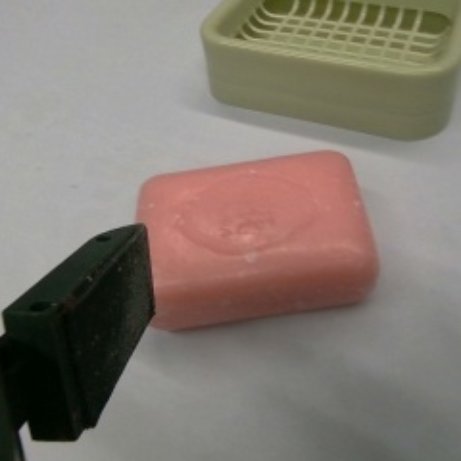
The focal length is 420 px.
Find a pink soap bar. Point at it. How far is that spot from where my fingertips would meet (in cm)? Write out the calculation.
Where the fingertips would meet: pixel (318, 254), depth ≈ 11.2 cm
Pink soap bar: pixel (258, 235), depth ≈ 13.0 cm
Forward = object depth − fingertip depth = 13.0 − 11.2 = 1.8 cm
Right of the fingertips ≈ -1.7 cm
Down from the fingertips ≈ -0.5 cm
Straight-line distance = √(forward² + right² + down²) = √(1.8² + (-1.7)² + (-0.5)²) = 2.5 cm
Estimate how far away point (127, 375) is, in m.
0.134
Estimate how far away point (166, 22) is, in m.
0.270
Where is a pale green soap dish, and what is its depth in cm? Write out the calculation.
Location: (340, 58)
Opposite edges: (208, 70), (458, 70)
Size in the image = 458 − 208 = 250 px
Physical size ≈ 11.2 cm
Distance = focal length × physical size ÷ size in the image = 420 × 11.2 ÷ 250 = 18.8 cm
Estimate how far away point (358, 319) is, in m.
0.139
